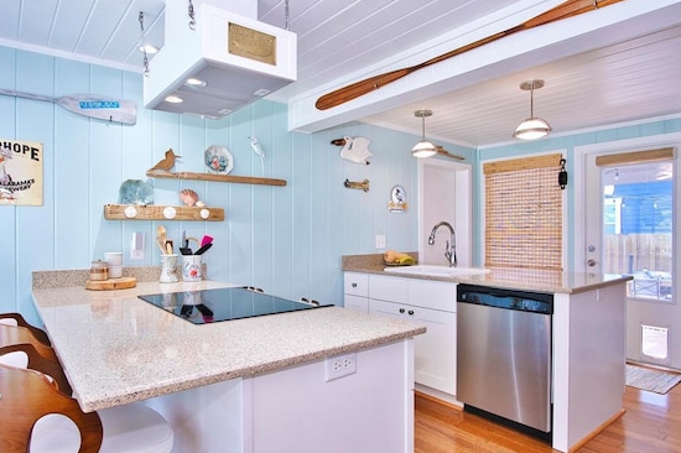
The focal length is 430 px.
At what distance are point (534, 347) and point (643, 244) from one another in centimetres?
223

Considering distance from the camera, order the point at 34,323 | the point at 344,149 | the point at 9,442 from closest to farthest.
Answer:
the point at 9,442 < the point at 34,323 < the point at 344,149

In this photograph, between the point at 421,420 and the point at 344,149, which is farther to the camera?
the point at 344,149

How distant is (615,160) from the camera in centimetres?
397

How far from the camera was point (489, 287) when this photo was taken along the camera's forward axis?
102 inches

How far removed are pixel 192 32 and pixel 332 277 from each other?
7.49 ft

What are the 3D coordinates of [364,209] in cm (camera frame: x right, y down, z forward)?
(20, -14, 372)

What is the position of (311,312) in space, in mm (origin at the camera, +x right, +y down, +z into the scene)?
(-111, 323, 1604)

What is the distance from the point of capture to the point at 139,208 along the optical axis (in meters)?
2.44

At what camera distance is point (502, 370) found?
259 centimetres

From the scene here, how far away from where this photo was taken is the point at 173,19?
67.5 inches

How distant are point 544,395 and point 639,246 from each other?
227 centimetres

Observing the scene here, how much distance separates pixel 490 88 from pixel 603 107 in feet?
3.69

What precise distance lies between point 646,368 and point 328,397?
3776 mm

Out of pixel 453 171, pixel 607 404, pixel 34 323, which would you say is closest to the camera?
pixel 34 323

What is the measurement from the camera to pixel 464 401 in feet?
9.24

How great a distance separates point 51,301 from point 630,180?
14.7ft

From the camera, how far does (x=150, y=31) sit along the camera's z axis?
2.06 m

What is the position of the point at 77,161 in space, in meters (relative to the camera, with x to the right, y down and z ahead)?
(-1.46, -0.36, 2.33)

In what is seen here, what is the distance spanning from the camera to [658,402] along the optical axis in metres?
3.04

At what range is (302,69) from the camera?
261 centimetres

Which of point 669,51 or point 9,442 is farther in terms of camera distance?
point 669,51

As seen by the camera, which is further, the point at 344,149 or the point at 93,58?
the point at 344,149
